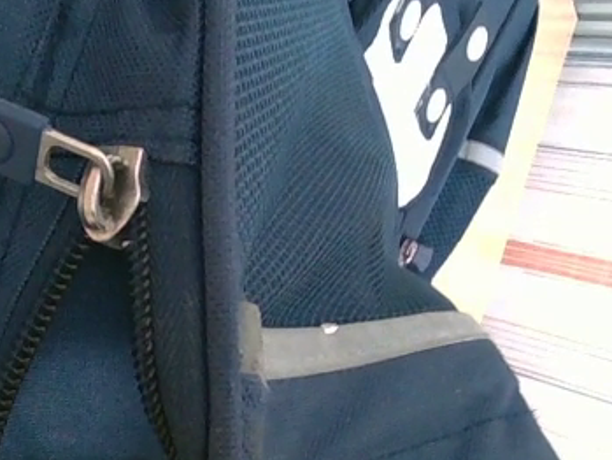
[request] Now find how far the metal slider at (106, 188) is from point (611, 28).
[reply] about 78.6 centimetres
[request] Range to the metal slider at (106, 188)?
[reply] about 8.8 centimetres
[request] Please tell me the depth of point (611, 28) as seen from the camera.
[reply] about 76.7 centimetres
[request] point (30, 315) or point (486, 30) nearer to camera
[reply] point (30, 315)
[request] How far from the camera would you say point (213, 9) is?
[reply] about 8.9 centimetres
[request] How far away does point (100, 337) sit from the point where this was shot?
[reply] about 10.7 centimetres
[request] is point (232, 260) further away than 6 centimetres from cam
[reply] yep
